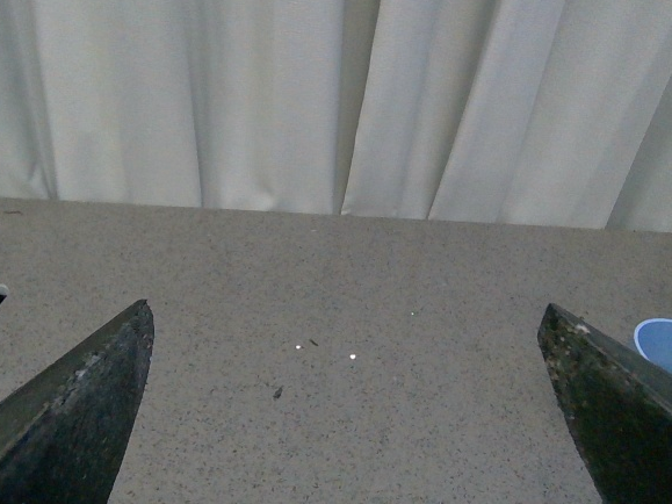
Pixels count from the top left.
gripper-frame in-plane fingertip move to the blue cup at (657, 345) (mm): right 278, down 194
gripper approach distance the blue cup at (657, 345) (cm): 19.6
